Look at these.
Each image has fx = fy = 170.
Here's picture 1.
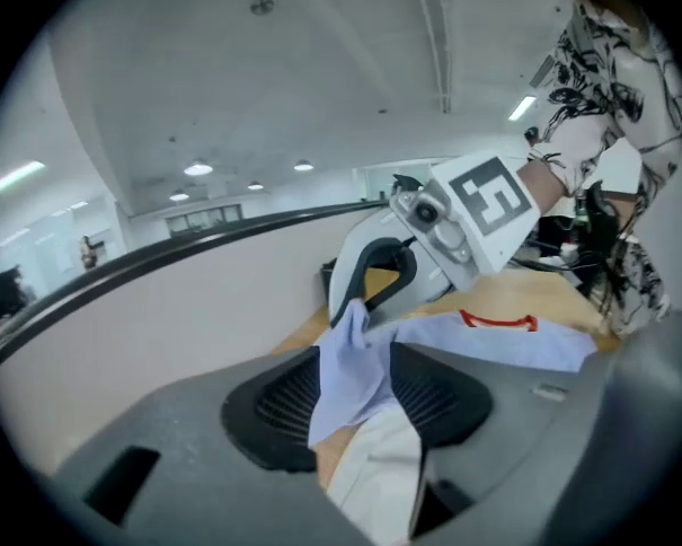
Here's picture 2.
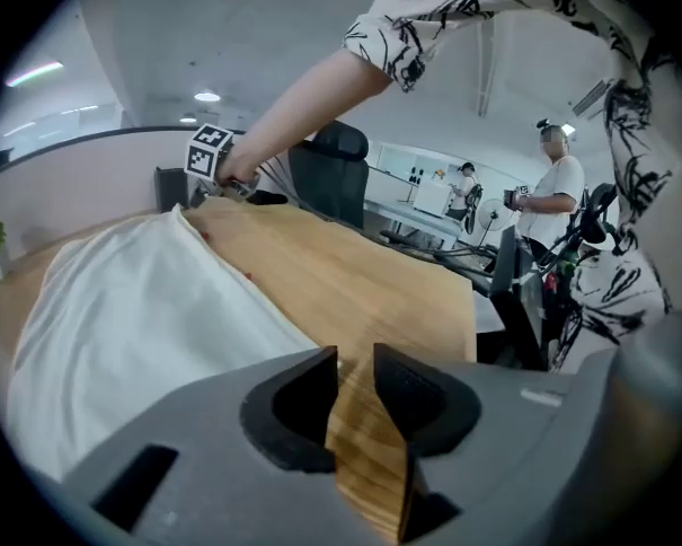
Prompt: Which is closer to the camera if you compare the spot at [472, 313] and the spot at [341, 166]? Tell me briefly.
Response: The spot at [472, 313] is closer.

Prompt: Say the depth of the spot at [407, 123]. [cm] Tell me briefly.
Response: That's 343.1 cm.

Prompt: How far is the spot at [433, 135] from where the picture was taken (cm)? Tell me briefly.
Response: 329.8 cm, roughly.

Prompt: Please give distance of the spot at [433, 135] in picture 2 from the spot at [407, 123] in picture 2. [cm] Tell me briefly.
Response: About 76.6 cm, straight-line.

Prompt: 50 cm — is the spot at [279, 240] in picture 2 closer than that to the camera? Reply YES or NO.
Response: YES

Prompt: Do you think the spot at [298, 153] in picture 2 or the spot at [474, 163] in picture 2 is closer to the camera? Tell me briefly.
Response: Closer: the spot at [298, 153] in picture 2

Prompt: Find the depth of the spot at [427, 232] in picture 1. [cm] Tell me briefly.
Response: 12.7 cm or so.

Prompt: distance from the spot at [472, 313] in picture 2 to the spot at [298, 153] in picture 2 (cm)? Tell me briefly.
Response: It's about 77.7 cm.

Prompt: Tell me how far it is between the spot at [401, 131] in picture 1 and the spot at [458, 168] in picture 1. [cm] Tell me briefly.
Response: About 548.6 cm.

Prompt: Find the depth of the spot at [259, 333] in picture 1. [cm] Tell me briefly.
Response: I'd say 31.8 cm.

